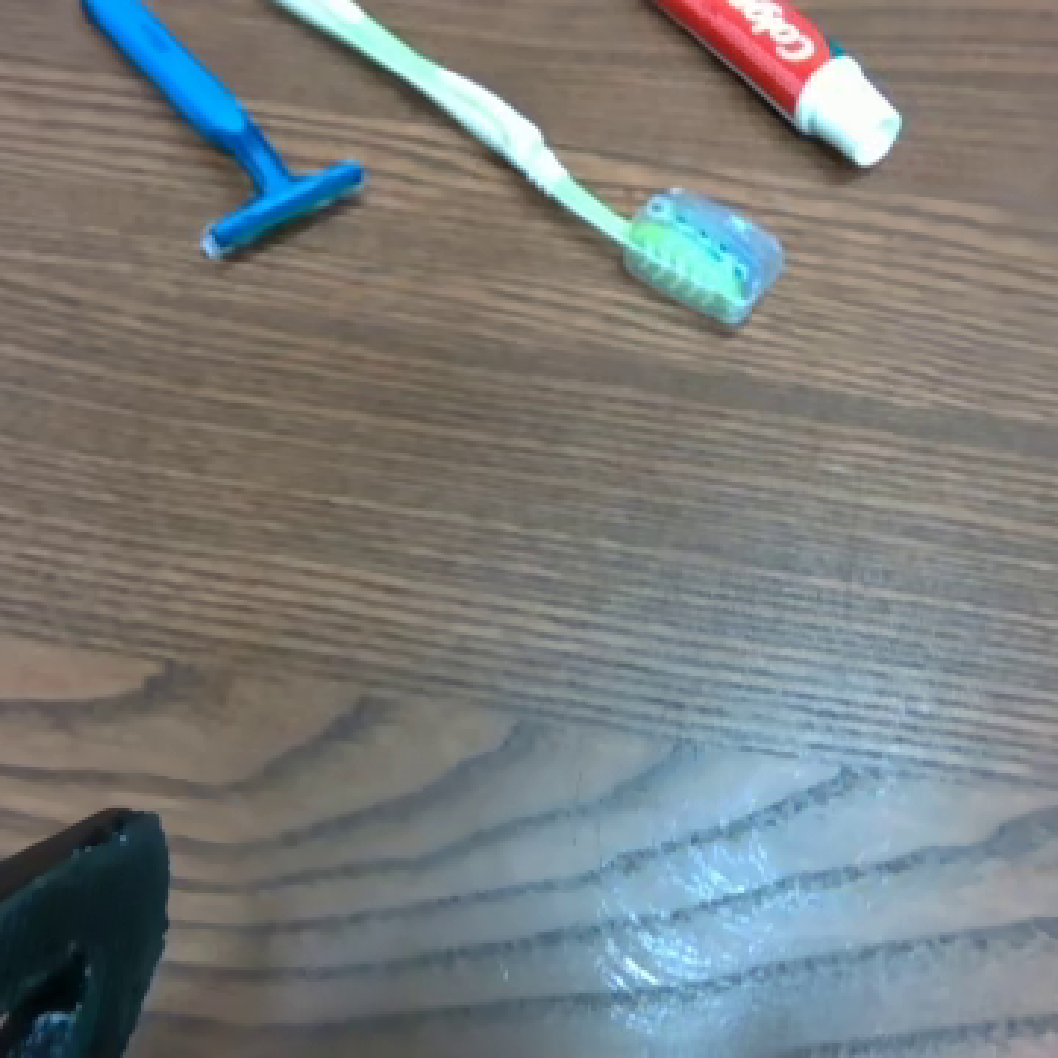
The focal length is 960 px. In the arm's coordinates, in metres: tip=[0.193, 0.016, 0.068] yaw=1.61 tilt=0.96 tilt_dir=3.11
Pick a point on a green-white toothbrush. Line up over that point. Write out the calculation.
Green-white toothbrush: pixel (700, 251)
Going straight down, the gripper lands at: (562, 949)
Gap right in the image ≈ 0.027 m
Gap up in the image ≈ 0.154 m
Image right, in the arm's axes = (cos(yaw), sin(yaw)) = (cos(1.61), sin(1.61)) = (-0.039, 0.999)
Image up, in the arm's axes = (-sin(yaw), cos(yaw)) = (-0.999, -0.039)
Move = gap right · image right + gap up · image up = 0.027 · (-0.039, 0.999) + 0.154 · (-0.999, -0.039) = (-0.155, 0.021) m
Target = tip + move = (0.193, 0.016) + (-0.155, 0.021) = (0.038, 0.037) m
Length of the move = √((-0.155)² + 0.021²) = 0.156 m
Lined up to begin with (within 0.02 m)? 0.156 ≥ 0.02, so no
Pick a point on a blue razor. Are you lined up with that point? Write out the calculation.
Blue razor: pixel (289, 195)
Going straight down, the gripper lands at: (562, 949)
Gap right in the image ≈ -0.072 m
Gap up in the image ≈ 0.165 m
Image right, in the arm's axes = (cos(yaw), sin(yaw)) = (cos(1.61), sin(1.61)) = (-0.039, 0.999)
Image up, in the arm's axes = (-sin(yaw), cos(yaw)) = (-0.999, -0.039)
Move = gap right · image right + gap up · image up = -0.072 · (-0.039, 0.999) + 0.165 · (-0.999, -0.039) = (-0.162, -0.078) m
Target = tip + move = (0.193, 0.016) + (-0.162, -0.078) = (0.031, -0.062) m
Length of the move = √((-0.162)² + (-0.078)²) = 0.180 m
Lined up (within 0.02 m)? 0.180 ≥ 0.02, so no
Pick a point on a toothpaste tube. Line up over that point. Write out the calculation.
Toothpaste tube: pixel (759, 42)
Going straight down, the gripper lands at: (562, 949)
Gap right in the image ≈ 0.046 m
Gap up in the image ≈ 0.231 m
Image right, in the arm's axes = (cos(yaw), sin(yaw)) = (cos(1.61), sin(1.61)) = (-0.039, 0.999)
Image up, in the arm's axes = (-sin(yaw), cos(yaw)) = (-0.999, -0.039)
Move = gap right · image right + gap up · image up = 0.046 · (-0.039, 0.999) + 0.231 · (-0.999, -0.039) = (-0.233, 0.037) m
Target = tip + move = (0.193, 0.016) + (-0.233, 0.037) = (-0.040, 0.053) m
Length of the move = √((-0.233)² + 0.037²) = 0.236 m
Lined up to begin with (within 0.02 m)? 0.236 ≥ 0.02, so no
